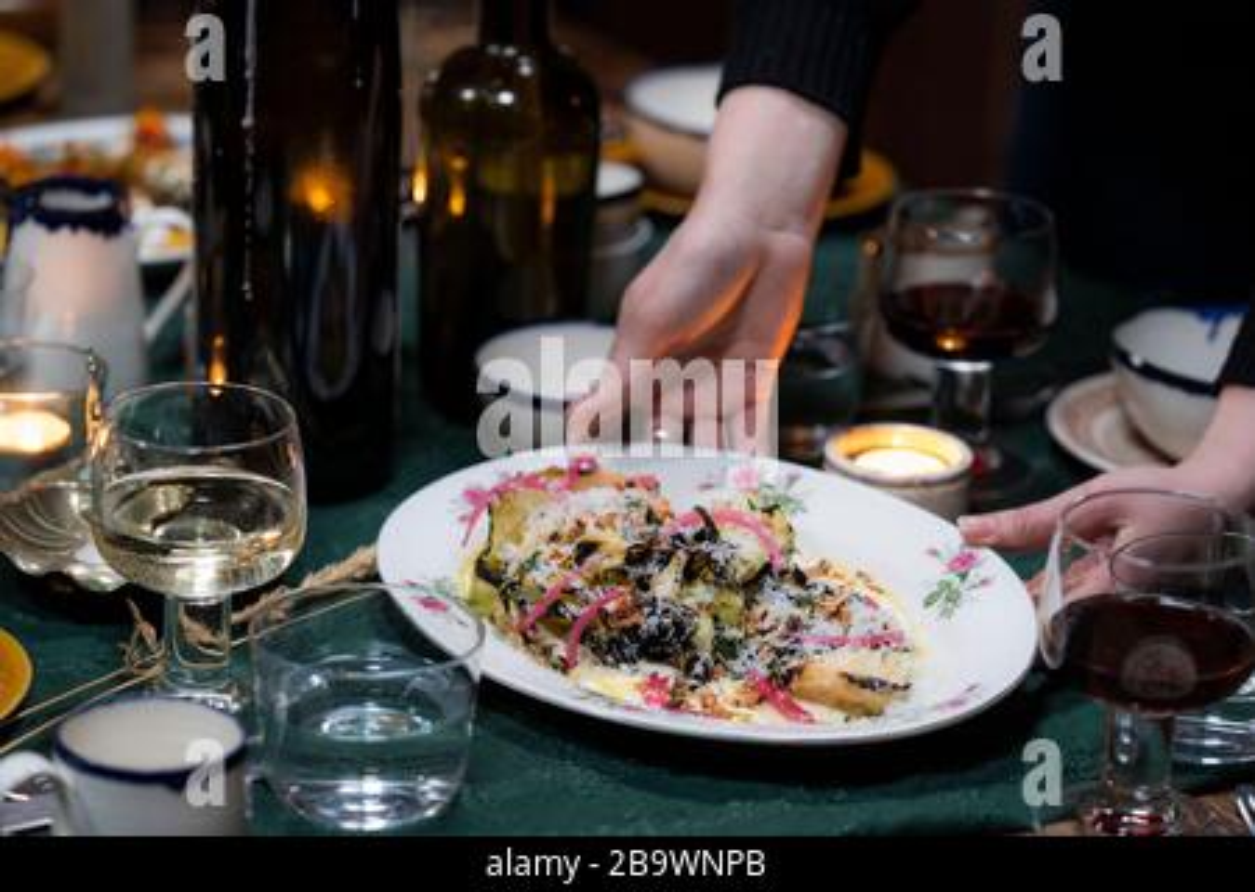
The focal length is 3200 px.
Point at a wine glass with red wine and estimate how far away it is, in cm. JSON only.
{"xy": [969, 299], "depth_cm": 161.0}
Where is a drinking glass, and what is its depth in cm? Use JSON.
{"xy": [1125, 642], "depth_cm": 123.2}
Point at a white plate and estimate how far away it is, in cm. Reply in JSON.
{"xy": [821, 528], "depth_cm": 146.2}
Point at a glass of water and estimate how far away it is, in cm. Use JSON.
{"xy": [366, 703], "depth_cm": 124.5}
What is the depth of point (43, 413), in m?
1.43
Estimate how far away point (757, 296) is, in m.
1.64
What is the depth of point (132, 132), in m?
1.96
